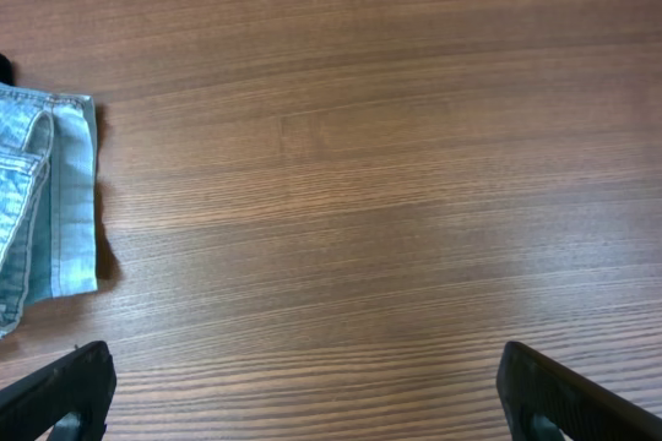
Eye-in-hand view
> How far past the fingertips, in the pointing direction, is the denim shorts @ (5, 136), in centimeters? Answer in JSON.
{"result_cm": 24.8}
> What lateral correction lines the TCP up with the denim shorts, in centimeters? Answer in JSON. Count right as positive.
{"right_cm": -24.9}
